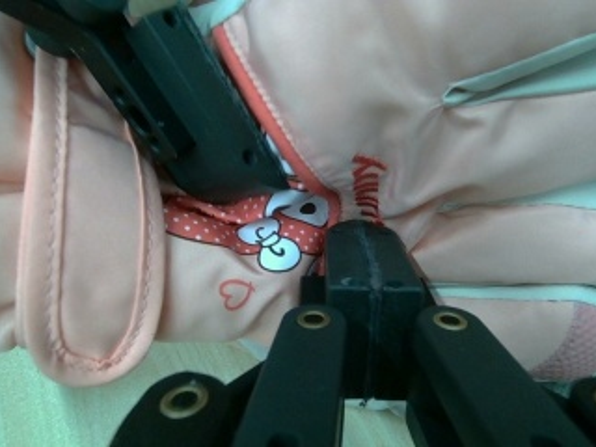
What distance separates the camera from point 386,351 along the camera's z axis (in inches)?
3.07

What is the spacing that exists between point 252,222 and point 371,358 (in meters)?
0.055

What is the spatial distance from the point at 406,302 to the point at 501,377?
0.073 ft

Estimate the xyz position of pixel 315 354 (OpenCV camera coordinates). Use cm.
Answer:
(0.3, 2.0, 6.1)

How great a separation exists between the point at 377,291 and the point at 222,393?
3.3 centimetres

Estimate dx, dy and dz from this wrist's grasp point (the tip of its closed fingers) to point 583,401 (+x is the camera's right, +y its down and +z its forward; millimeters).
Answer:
(25, 18, -59)

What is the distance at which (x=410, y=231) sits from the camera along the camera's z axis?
10.5cm

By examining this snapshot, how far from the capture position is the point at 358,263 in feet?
0.273

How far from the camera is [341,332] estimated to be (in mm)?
66

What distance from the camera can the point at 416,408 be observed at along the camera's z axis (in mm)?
72

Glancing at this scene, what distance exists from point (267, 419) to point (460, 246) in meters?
0.071

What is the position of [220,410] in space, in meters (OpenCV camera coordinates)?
(-0.010, 0.025, 0.054)

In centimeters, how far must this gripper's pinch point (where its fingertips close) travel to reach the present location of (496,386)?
6.2

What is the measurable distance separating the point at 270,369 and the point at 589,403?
4.4 cm

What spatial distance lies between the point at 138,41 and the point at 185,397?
0.069m

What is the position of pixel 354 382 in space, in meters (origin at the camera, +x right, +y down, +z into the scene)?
(0.011, 0.032, 0.080)

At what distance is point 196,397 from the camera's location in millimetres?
58

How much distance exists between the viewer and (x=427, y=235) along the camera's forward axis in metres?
0.109

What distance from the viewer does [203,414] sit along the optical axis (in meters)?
0.054

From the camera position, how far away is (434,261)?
0.104m
